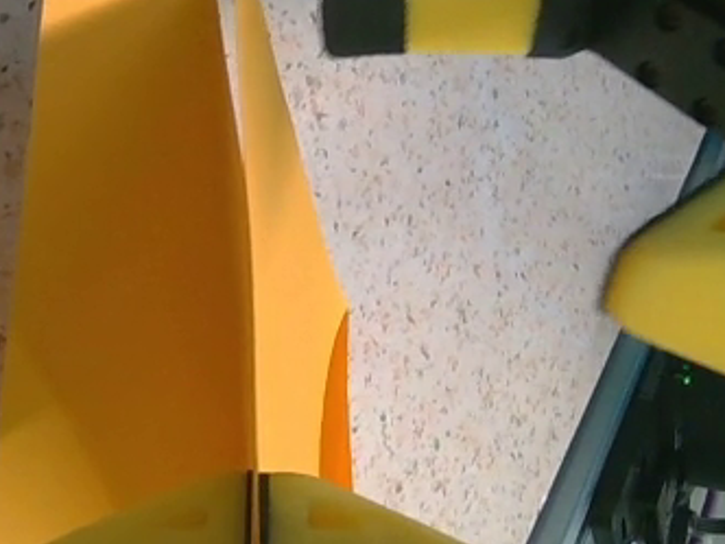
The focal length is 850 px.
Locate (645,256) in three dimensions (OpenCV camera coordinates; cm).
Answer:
(3.5, -0.2, 11.2)

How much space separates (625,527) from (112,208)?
34.5 centimetres

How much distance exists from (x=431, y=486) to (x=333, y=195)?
4.02 inches

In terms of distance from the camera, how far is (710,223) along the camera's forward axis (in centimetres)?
11.1

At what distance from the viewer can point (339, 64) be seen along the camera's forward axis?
0.711 ft

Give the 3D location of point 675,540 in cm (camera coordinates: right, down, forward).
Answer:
(14.6, 12.6, 43.2)

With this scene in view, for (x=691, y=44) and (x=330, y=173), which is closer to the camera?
(x=691, y=44)

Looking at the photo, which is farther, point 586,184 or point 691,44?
point 586,184

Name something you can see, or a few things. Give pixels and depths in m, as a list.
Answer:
- plane (121, 256): 0.121 m

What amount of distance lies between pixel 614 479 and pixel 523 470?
0.091m

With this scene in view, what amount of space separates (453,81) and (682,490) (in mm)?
268

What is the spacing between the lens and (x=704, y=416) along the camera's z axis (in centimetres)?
43.4

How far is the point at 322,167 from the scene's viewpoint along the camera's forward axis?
21.2 cm

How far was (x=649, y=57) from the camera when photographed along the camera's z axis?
0.648 ft

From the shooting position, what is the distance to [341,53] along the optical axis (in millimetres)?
164

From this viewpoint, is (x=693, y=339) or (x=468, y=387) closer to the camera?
(x=693, y=339)

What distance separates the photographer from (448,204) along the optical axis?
10.68 inches

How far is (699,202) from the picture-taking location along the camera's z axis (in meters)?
0.113
